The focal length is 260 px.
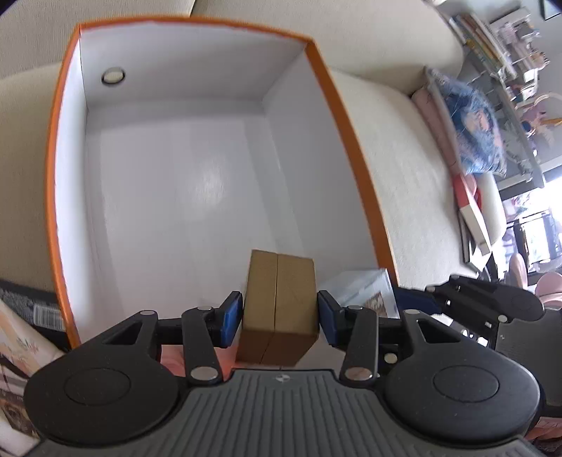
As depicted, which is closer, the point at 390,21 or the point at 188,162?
the point at 188,162

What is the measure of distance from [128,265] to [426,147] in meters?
0.647

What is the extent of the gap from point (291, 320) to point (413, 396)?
3.05 inches

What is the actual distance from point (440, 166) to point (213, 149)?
574 mm

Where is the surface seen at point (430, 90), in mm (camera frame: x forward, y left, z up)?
(598, -412, 424)

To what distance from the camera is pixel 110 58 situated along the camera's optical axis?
0.467ft

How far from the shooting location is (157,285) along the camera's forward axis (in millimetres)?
199

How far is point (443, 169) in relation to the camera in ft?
1.902

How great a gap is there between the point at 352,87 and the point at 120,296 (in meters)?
0.519

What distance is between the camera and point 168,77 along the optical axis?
0.201m

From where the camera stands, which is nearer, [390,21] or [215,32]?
[215,32]

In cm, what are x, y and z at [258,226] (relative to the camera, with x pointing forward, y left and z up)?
(26.2, 3.1, 0.9)

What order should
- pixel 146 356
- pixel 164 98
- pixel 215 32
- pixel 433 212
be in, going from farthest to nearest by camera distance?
pixel 433 212, pixel 164 98, pixel 215 32, pixel 146 356

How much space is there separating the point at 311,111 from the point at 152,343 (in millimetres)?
230

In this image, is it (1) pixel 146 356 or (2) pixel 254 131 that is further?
(2) pixel 254 131

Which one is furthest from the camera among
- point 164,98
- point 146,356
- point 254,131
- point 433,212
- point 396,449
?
point 433,212

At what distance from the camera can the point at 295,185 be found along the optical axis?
10.76 inches

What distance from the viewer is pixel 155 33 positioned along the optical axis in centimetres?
13.9

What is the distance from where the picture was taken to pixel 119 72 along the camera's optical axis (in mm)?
165

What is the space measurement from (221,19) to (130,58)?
0.278ft

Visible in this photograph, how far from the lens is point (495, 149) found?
555 mm

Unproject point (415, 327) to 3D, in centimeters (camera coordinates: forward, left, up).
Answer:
(7.9, -4.4, -3.2)

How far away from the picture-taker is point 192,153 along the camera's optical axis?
24.0 centimetres
